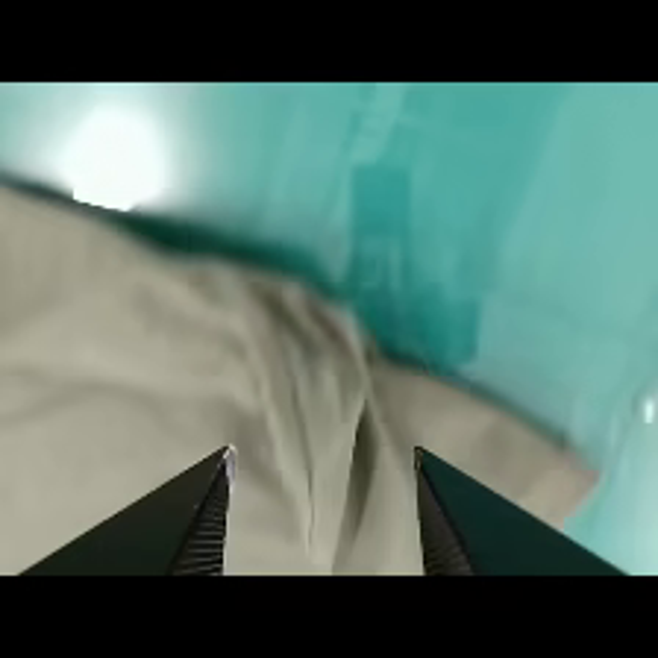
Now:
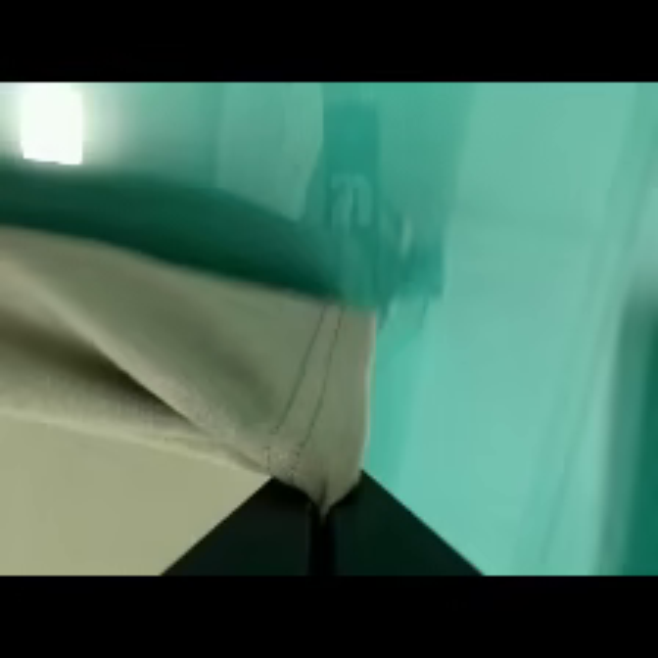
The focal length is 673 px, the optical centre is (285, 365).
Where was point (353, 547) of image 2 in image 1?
on the gripper
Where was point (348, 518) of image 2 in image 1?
on the gripper
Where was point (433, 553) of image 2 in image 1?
on the gripper
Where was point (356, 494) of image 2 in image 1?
on the gripper
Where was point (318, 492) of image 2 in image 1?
on the gripper
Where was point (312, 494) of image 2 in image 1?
on the gripper
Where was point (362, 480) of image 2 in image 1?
on the gripper
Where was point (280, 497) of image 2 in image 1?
on the gripper
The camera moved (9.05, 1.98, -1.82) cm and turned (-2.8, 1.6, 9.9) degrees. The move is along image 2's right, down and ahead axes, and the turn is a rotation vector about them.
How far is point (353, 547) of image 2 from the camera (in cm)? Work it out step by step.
In image 1: it moves with the camera, so can't triangulate
Depth by eye ≈ 11.8 cm
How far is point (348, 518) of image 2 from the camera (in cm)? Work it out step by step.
In image 1: it moves with the camera, so can't triangulate
Depth by eye ≈ 12.6 cm
